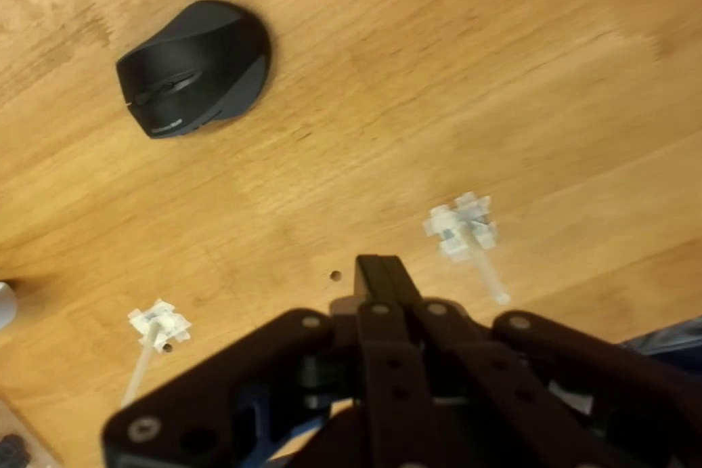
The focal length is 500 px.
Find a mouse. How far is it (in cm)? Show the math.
Location: (199, 64)
Edges: (136, 121), (263, 22)
Size in pixels = sqrt((263 - 136)^2 + (121 - 22)^2) = 161 px
Real size ≈ 10.4 cm
Distance from the camera = focal length * real size / size in pixels = 500 * 10.4 / 161 = 32.3 cm
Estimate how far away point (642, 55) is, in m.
0.304
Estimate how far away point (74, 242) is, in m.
0.394
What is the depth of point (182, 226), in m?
0.380
